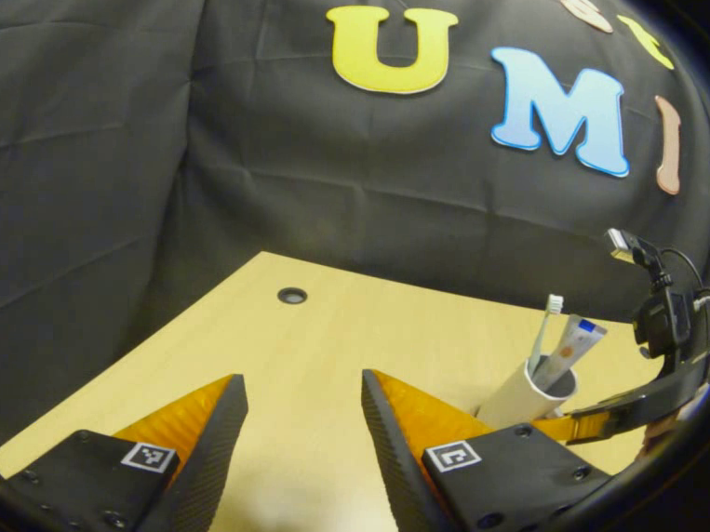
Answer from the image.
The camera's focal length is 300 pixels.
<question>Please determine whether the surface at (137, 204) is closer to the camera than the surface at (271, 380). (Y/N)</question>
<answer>N</answer>
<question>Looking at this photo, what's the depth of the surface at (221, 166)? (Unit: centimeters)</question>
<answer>85.4</answer>
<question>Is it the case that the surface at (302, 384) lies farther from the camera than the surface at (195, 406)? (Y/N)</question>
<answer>Y</answer>
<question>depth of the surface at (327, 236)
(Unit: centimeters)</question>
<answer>85.7</answer>
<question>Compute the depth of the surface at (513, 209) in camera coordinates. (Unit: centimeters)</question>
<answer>71.7</answer>
